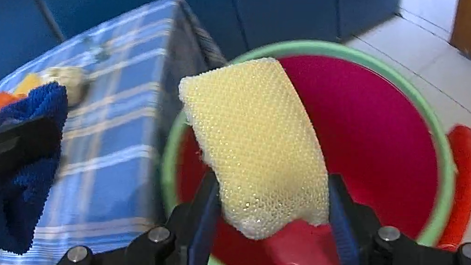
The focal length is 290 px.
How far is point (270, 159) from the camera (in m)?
0.110
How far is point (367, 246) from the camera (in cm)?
7.3
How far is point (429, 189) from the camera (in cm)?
21.2
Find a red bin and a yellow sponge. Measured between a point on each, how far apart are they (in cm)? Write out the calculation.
Red bin: pixel (374, 134), depth ≈ 31.7 cm
Yellow sponge: pixel (253, 143), depth ≈ 11.4 cm
Gap in the image plane ≈ 12.6 cm
Depth gap = 31.7 − 11.4 = 20.3 cm
Total distance = √(gap in the image plane² + depth gap²) = √(12.6² + 20.3²) = 23.9 cm
